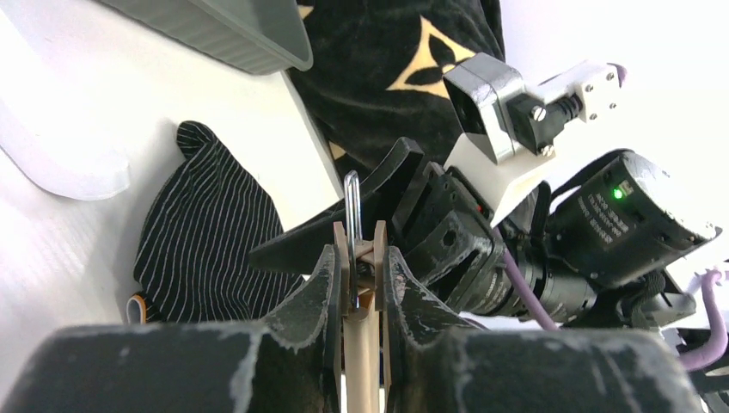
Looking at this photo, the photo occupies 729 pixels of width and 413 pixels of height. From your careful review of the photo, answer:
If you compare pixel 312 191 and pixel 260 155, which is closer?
pixel 260 155

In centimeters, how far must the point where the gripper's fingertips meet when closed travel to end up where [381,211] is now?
7.5

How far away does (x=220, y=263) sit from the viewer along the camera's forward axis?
24.5 cm

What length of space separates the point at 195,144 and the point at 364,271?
0.641 feet

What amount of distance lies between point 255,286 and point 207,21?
0.204 m

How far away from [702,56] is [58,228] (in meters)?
0.892

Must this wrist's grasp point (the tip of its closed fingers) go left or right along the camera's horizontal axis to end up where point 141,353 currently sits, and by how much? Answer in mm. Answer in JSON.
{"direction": "left", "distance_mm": 18}

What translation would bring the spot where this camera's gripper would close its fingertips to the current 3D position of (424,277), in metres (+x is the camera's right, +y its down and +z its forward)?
(0.025, 0.012, 0.012)

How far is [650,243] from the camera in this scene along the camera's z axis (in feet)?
0.583

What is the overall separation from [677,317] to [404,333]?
27.8 cm

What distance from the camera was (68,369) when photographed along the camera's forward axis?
0.032 meters

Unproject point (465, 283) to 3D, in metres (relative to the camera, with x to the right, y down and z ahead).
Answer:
(0.041, 0.033, 0.162)

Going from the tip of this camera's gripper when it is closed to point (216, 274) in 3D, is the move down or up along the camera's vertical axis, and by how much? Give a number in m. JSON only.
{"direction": "down", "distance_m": 0.024}

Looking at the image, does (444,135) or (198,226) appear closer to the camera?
(198,226)

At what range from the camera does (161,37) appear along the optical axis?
0.963ft

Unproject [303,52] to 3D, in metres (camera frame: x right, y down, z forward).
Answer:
(-0.078, -0.180, 0.431)

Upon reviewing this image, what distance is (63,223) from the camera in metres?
0.177

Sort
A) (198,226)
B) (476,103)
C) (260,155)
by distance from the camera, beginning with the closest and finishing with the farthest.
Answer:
(476,103), (198,226), (260,155)

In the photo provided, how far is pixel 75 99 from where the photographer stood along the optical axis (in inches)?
8.08

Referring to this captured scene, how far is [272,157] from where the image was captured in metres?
0.402

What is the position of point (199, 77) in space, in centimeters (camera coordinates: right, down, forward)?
(-15.0, -11.5, 32.4)

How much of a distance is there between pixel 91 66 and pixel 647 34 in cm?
79.5

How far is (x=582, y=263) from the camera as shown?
20.1cm

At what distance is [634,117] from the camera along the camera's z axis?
0.677 metres

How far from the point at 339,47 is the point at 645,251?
0.422m

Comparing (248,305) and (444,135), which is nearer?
(248,305)

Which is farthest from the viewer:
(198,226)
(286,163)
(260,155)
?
(286,163)
